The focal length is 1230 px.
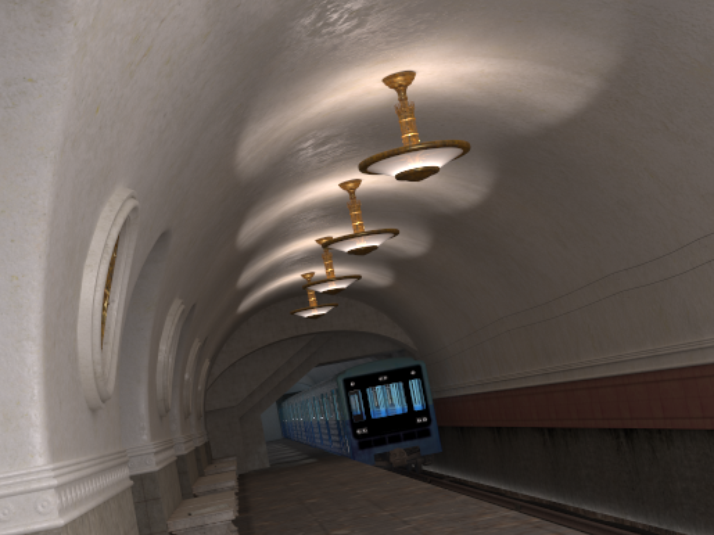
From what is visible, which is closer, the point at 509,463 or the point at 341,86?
the point at 341,86

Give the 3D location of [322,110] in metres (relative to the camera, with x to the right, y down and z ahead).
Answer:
(-0.31, -1.43, 11.22)

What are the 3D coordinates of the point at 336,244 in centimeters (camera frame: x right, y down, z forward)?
(-26, -28, 1540)

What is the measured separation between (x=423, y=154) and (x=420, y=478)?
20.7 m

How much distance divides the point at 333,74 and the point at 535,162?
13.2ft

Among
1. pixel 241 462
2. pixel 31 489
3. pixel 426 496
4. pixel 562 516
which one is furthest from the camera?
pixel 241 462

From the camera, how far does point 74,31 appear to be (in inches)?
176

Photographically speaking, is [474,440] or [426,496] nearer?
[426,496]

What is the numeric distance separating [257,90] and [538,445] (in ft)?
42.7

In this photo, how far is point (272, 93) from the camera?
31.1ft

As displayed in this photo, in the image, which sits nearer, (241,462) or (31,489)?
(31,489)

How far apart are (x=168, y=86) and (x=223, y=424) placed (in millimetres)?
24909

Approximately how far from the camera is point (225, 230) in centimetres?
1368

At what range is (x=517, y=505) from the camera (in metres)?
19.6

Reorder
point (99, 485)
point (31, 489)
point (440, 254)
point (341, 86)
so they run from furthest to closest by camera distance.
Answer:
1. point (440, 254)
2. point (341, 86)
3. point (99, 485)
4. point (31, 489)

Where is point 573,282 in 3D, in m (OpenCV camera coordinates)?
(2.81, 0.19, 15.99)

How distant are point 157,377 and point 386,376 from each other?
17240 millimetres

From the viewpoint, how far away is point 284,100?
1002 centimetres

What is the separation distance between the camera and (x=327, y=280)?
1992 cm

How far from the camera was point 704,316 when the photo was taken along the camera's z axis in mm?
12333

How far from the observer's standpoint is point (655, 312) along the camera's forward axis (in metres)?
13.7

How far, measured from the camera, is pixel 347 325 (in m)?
30.0

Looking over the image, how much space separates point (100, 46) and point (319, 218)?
43.3ft
